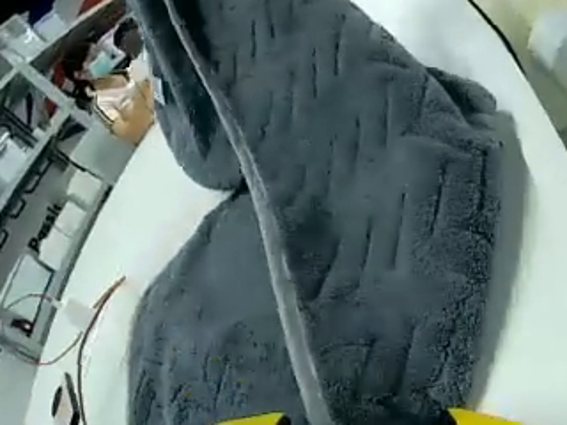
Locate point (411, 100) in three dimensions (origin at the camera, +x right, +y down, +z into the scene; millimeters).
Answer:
(55, -51, 154)

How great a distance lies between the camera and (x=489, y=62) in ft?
0.668

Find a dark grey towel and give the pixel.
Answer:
(353,234)

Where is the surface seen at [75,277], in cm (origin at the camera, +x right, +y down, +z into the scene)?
(-58.2, 15.6, 90.4)

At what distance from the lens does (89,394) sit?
38.7cm

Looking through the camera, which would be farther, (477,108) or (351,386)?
(477,108)

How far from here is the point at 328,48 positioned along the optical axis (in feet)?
0.546

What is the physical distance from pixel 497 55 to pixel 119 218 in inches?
30.26

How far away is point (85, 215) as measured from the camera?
7.540 feet

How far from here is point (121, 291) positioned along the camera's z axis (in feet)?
1.553

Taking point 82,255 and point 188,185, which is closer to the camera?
point 188,185

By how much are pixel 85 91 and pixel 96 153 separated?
341 mm

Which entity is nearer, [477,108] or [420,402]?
[420,402]

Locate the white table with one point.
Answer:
[564, 340]

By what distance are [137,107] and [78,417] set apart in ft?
4.328

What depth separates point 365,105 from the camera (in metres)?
0.161

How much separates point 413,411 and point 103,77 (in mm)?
1793

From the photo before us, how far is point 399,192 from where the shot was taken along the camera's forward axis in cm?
14.4

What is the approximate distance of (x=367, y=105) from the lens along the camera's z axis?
0.528 ft
